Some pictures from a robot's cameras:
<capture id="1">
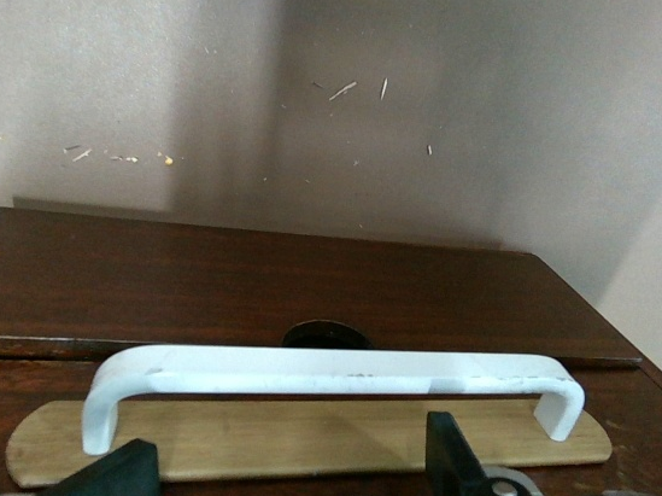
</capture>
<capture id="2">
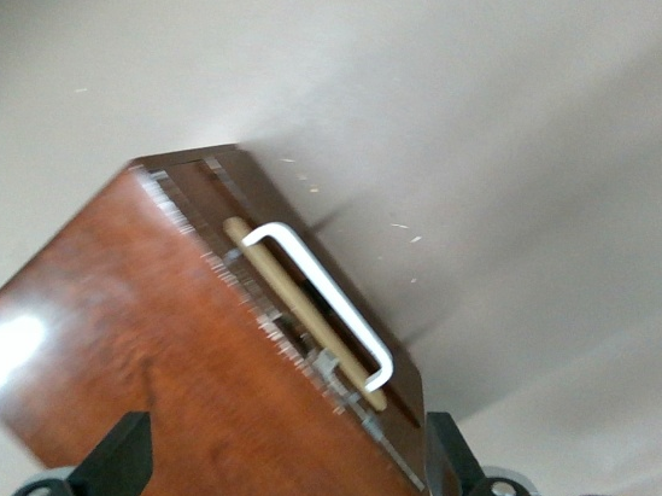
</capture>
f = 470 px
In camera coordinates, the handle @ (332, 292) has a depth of 373 mm.
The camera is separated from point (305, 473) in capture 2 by 361 mm.
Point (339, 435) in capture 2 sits 347 mm from the camera.
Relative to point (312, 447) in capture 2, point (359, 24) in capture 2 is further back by 115 mm.
